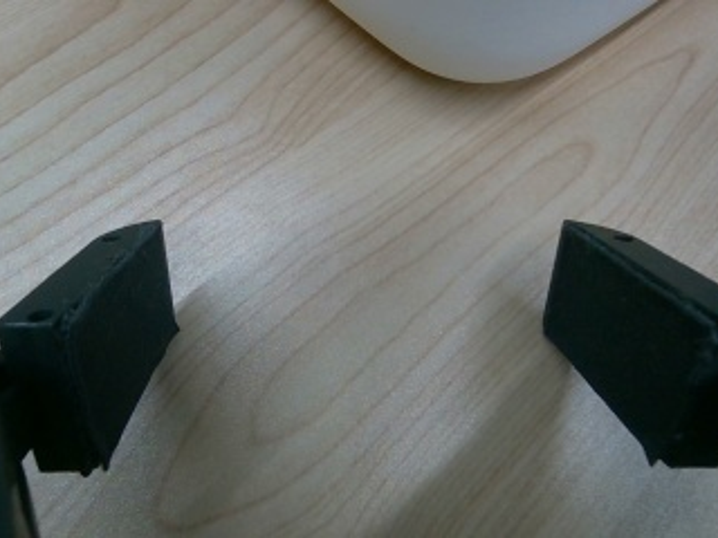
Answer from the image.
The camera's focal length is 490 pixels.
Query: Compare the depth of the spot at pixel (357, 171) and the spot at pixel (286, 395). Which is farther?
Result: The spot at pixel (357, 171).
Query: Tell me the distance from the viewpoint to the spot at pixel (517, 330). Roughly is fine. Spell it out.
Result: One hundred seven millimetres.
Query: How far is the spot at pixel (250, 489) to the spot at pixel (90, 184)? Roughly is fine. Spell it out.
Result: Eighty millimetres.
